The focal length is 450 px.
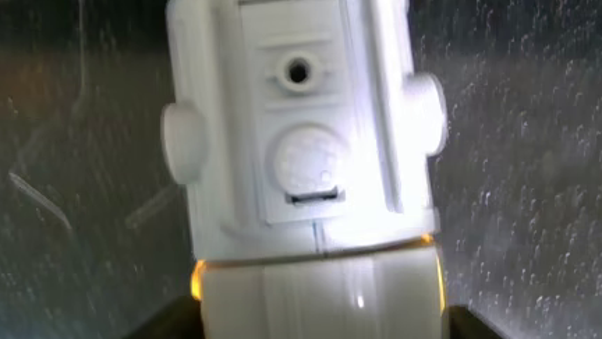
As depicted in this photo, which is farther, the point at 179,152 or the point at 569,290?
the point at 569,290

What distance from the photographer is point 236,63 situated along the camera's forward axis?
78 millimetres

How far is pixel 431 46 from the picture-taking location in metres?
0.149

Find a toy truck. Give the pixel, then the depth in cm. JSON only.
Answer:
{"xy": [303, 148], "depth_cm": 7.5}

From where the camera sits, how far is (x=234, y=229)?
7.7 cm

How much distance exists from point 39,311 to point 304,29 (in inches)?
4.61

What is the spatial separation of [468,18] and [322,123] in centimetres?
10.0

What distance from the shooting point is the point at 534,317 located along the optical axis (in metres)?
0.141

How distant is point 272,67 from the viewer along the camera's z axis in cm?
7.8

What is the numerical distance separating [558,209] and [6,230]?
17.3 cm

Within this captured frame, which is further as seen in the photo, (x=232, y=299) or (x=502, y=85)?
(x=502, y=85)

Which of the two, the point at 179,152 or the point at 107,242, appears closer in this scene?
the point at 179,152

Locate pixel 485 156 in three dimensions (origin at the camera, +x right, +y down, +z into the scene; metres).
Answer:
(0.060, -0.004, 0.146)

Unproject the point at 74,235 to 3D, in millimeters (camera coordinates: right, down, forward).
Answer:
(-69, 20, 136)

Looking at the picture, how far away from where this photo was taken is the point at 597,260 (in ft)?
0.475

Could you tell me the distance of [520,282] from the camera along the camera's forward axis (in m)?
0.142

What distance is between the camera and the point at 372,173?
0.077 meters
